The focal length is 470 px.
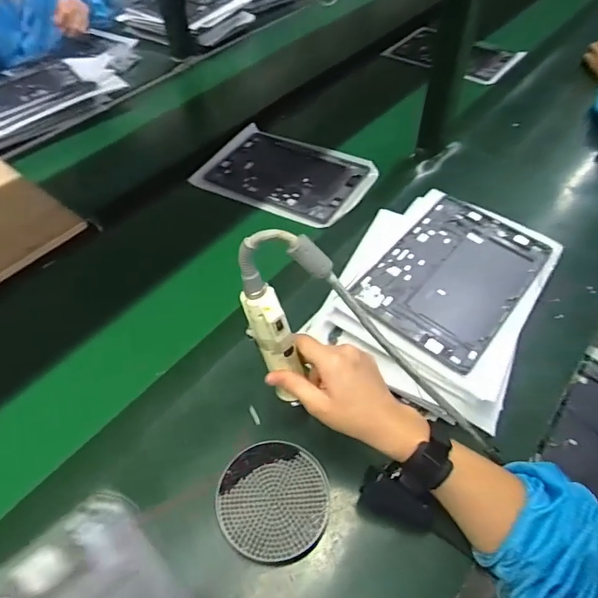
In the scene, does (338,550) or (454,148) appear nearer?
(338,550)

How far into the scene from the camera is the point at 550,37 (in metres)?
1.090

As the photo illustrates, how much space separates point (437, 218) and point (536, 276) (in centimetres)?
14.9

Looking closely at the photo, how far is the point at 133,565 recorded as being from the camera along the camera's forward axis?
0.220 metres

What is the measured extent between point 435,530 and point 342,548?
0.311 feet

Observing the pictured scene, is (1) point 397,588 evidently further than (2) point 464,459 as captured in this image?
No

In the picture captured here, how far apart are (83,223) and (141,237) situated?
0.090 metres

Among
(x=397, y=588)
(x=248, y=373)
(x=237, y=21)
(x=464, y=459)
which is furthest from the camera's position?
(x=237, y=21)

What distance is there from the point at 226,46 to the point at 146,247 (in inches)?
26.10

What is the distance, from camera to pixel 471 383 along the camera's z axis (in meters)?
0.504

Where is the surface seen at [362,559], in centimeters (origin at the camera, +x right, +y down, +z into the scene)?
(5.8, 24.0, 43.0)

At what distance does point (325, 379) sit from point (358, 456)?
0.121 meters

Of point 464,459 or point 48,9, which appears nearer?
point 464,459

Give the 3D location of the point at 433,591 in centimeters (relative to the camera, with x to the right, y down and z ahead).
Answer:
(11.9, 25.7, 40.9)

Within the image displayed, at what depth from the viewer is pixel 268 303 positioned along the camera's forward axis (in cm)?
40.9

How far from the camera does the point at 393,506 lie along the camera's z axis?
464 mm

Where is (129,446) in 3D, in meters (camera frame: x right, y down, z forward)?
(-0.189, 0.165, 0.518)

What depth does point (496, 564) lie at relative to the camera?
41.6 cm

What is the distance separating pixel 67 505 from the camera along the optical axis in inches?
18.75

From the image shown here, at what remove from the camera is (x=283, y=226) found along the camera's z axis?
0.735m

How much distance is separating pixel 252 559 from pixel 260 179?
0.596 meters

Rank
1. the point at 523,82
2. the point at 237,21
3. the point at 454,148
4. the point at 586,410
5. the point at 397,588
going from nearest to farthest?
the point at 397,588
the point at 586,410
the point at 454,148
the point at 523,82
the point at 237,21

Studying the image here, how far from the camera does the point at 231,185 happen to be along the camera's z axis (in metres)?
0.823
